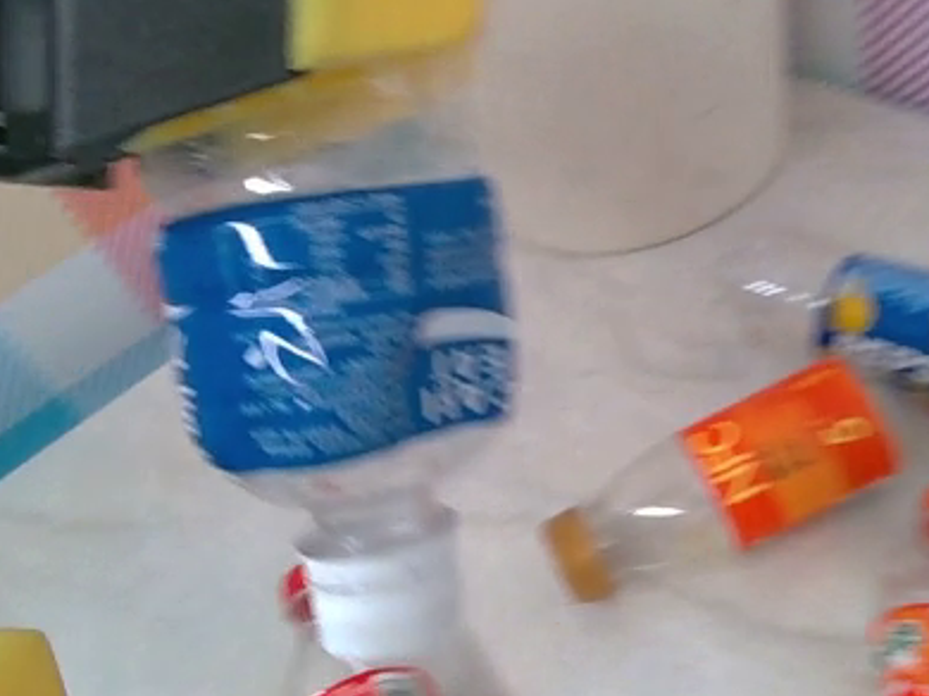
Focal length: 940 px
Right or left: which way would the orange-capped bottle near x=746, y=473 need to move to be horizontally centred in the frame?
left
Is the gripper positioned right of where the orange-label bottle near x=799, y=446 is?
No.
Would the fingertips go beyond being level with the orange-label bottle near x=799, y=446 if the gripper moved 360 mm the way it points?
Yes.
